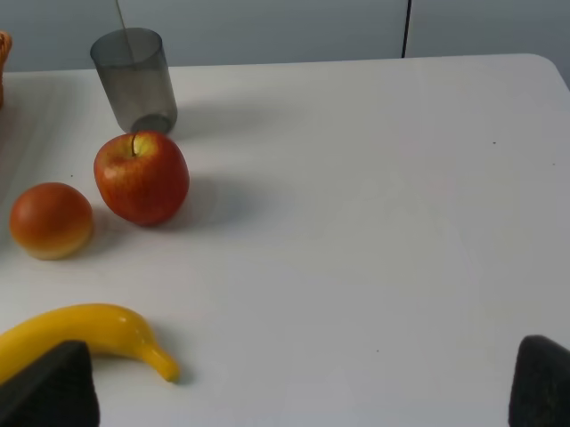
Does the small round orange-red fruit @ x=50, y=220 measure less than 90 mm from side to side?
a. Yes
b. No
a
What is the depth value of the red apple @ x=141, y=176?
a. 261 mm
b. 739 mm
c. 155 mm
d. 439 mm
d
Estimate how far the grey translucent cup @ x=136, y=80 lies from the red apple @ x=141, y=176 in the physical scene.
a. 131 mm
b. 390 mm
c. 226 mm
a
